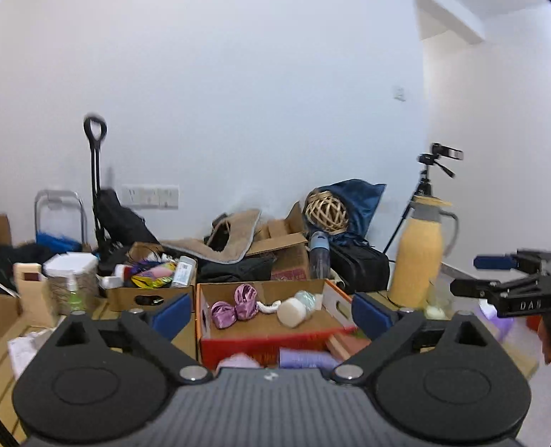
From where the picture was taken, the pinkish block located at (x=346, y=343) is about 40 cm away.
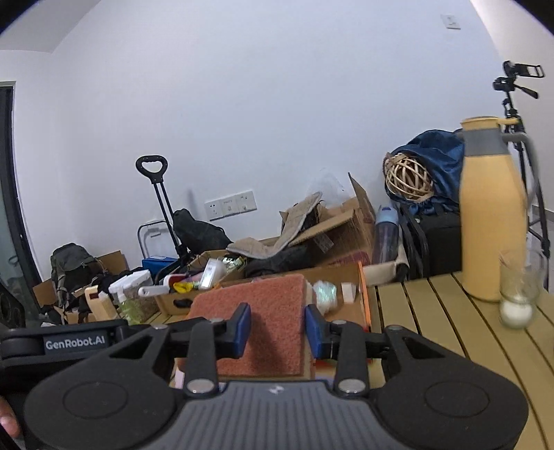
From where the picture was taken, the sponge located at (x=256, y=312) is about 14 cm away.
